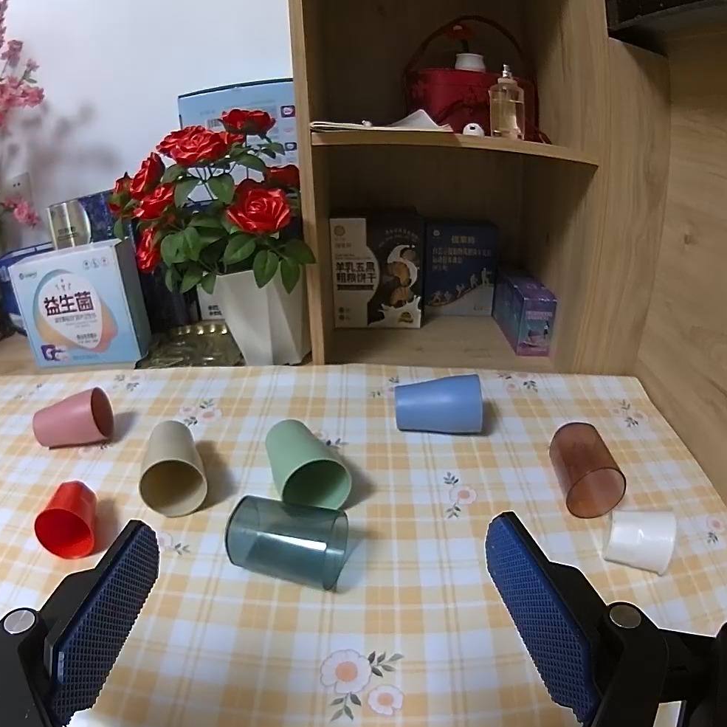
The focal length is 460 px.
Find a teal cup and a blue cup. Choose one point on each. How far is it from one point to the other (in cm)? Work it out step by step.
Teal cup: at (298, 544), depth ≈ 35.0 cm
Blue cup: at (446, 404), depth ≈ 52.1 cm
Offset across the image ≈ 19.9 cm
Depth offset = 52.1 - 35.0 = 17.1 cm
Straight-line distance = sqrt(offset across the image^2 + depth offset^2) = sqrt(19.9^2 + 17.1^2) = 26.2 cm
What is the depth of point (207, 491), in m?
0.491
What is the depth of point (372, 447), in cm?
54.3
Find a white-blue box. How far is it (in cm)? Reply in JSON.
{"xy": [81, 304], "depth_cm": 77.6}
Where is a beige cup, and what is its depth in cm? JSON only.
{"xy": [171, 484], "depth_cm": 48.4}
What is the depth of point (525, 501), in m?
0.445
